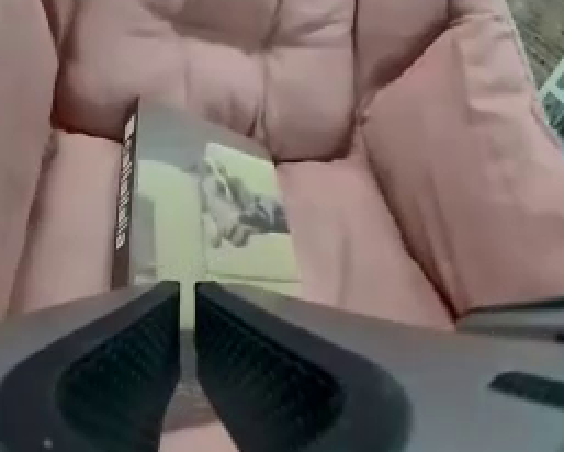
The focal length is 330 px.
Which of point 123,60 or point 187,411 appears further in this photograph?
point 123,60

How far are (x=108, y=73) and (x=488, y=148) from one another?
361mm

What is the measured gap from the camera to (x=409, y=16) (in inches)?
13.97

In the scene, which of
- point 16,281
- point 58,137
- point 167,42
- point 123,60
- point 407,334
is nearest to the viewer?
point 407,334

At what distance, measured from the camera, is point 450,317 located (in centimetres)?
32.0

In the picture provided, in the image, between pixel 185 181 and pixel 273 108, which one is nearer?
pixel 185 181

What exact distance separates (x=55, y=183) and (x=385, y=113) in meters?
0.355

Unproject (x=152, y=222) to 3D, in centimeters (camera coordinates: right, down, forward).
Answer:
(-8.6, 0.1, 21.5)

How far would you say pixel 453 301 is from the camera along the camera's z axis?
31.6cm

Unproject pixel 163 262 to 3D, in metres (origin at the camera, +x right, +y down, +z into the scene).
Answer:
(-0.075, 0.026, 0.211)

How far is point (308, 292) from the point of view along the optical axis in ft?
1.014

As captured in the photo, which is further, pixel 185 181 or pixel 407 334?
pixel 185 181

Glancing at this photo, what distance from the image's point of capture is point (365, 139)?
40.4cm

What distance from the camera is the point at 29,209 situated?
0.166m

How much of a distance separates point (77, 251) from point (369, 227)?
0.275 meters

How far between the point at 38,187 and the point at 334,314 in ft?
0.662

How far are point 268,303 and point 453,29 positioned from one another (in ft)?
1.320

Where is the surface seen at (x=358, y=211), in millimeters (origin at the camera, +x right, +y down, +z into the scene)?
(81, -14, 366)

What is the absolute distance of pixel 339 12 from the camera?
0.357m

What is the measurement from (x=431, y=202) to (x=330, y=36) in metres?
0.219

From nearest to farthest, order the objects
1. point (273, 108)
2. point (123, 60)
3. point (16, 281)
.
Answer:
point (16, 281) < point (123, 60) < point (273, 108)

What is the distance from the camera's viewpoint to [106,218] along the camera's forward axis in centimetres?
21.1

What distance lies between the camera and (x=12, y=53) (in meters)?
0.126
